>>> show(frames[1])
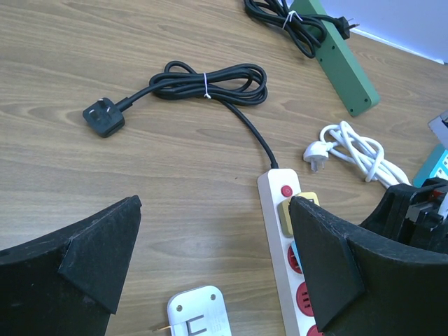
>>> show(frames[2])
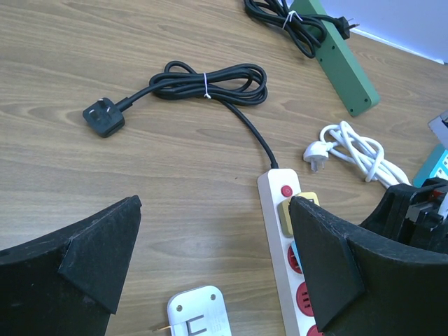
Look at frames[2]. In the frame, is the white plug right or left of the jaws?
right
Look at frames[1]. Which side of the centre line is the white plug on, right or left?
right
